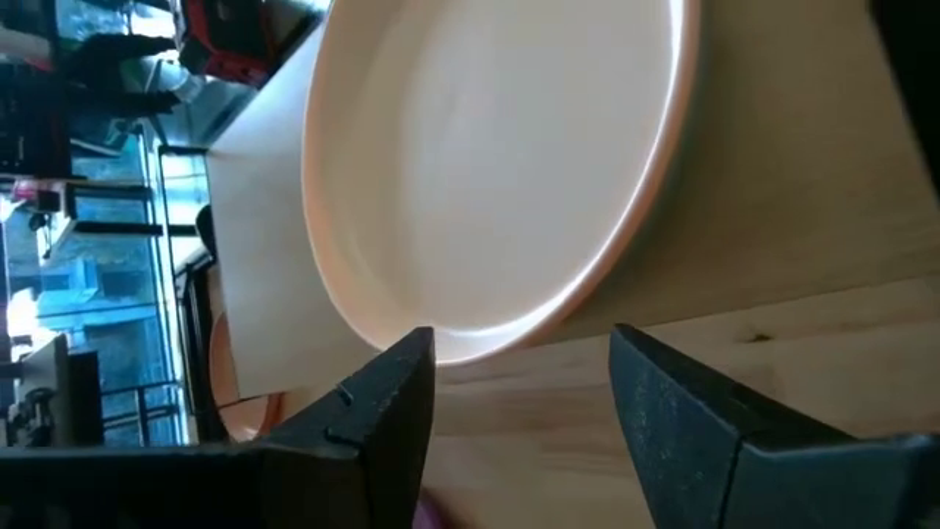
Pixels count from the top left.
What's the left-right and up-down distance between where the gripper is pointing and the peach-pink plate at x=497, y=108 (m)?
left: 0.00, then up: 0.05
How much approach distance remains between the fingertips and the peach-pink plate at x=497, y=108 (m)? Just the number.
0.10
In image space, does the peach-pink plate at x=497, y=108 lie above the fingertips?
yes
